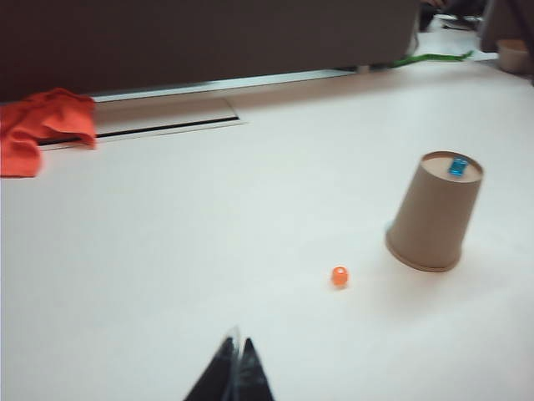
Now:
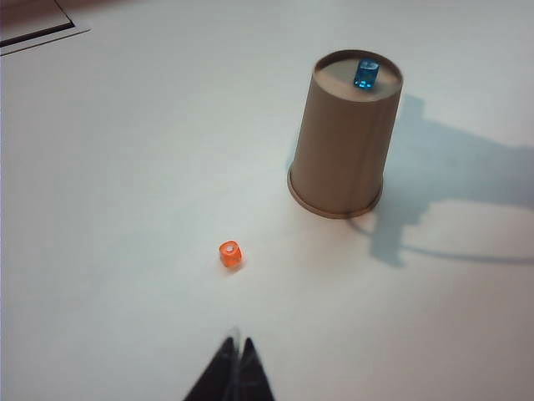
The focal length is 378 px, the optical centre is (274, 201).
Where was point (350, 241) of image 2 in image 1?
[433, 288]
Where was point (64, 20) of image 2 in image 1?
[231, 114]
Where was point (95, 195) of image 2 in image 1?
[248, 222]
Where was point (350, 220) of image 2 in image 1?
[433, 274]
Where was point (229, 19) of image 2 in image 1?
[347, 128]
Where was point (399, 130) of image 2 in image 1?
[479, 221]
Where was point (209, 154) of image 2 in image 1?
[327, 212]
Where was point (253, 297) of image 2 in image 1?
[355, 307]
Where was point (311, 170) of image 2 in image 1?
[408, 228]
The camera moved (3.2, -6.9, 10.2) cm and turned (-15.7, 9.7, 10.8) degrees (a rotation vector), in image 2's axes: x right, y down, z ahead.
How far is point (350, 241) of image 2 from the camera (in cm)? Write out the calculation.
Same point in image 1: (433, 288)
Lens distortion: small
Without the rotation = (433, 288) rotated by (15.7, -9.7, -10.8) degrees = (363, 158)
Shift in y = 158 − 241 = -83 px
Pixels from centre = 158 − 201 = -43 px
Depth = (focal length × move down − pixels from centre × move ahead) ÷ shift = (378 × (-6.9) − (-43) × 10.2) ÷ (-83) = (-2608.2 − (-438.6)) ÷ (-83) = -2169.6 ÷ (-83) = 26.1 cm
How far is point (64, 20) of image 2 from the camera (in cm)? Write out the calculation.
Same point in image 1: (231, 114)
Lens distortion: small
Without the rotation = (231, 114) rotated by (15.7, -9.7, -10.8) degrees = (127, 7)
Shift in x = 127 − 64 = 63 px
Pixels from centre = 127 − 274 = -147 px
Depth = (focal length × move right − pixels from centre × move ahead) ÷ shift = (378 × 3.2 − (-147) × 10.2) ÷ 63 = (1209.6 − (-1499.4)) ÷ 63 = 2709 ÷ 63 = 43.0 cm
